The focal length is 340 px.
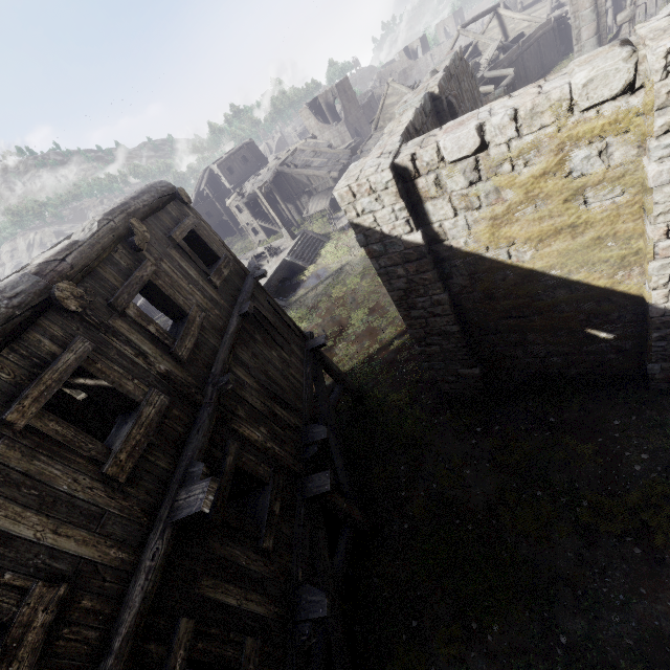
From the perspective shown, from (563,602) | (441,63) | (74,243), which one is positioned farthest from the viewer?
(441,63)

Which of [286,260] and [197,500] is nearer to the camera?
[197,500]

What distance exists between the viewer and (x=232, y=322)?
734cm

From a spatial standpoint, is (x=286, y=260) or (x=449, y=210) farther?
(x=286, y=260)

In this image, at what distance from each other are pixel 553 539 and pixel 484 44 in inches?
1712

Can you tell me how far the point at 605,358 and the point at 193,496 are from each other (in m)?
8.75

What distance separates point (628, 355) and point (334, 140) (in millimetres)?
50996

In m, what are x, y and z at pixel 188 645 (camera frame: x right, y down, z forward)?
(-1.64, 3.48, 3.76)

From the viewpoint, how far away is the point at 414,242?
6.85 m

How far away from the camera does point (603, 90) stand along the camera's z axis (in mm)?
4438

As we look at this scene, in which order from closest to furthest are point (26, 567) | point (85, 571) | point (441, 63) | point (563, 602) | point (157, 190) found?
1. point (26, 567)
2. point (85, 571)
3. point (563, 602)
4. point (157, 190)
5. point (441, 63)

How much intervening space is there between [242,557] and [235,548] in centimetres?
19

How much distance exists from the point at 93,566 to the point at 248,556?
89.0 inches

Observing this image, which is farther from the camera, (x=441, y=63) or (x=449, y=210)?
(x=441, y=63)

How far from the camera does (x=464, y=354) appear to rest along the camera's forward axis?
8.75 metres

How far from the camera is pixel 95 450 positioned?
390cm

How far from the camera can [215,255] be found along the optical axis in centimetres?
807

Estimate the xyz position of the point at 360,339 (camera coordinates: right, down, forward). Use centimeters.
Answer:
(130, 24, 1694)

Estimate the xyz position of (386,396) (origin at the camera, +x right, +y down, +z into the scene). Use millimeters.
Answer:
(1965, 2322, 12703)

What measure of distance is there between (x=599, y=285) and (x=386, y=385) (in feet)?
26.3

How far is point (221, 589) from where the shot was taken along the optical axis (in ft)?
14.7

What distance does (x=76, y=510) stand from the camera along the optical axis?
138 inches

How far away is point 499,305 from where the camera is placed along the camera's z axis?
752 centimetres
